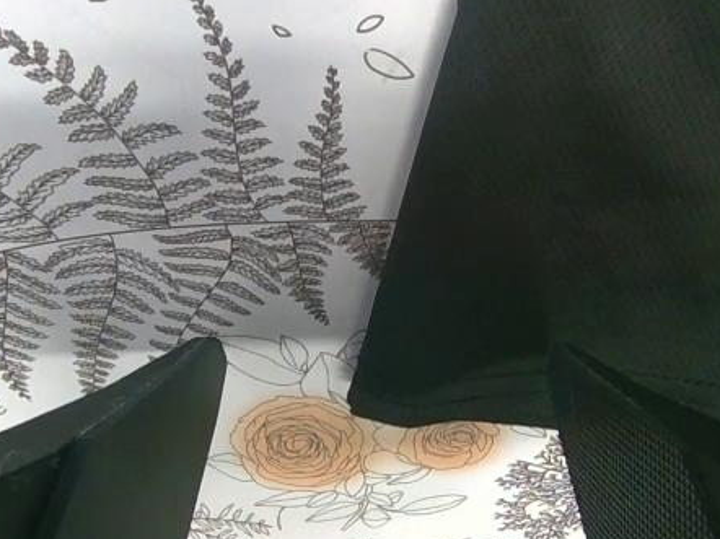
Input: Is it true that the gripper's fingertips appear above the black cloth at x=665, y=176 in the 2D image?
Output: no
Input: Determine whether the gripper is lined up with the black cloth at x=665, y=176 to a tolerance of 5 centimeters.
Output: no
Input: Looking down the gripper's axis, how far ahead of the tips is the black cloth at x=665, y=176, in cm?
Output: ~1.9 centimeters
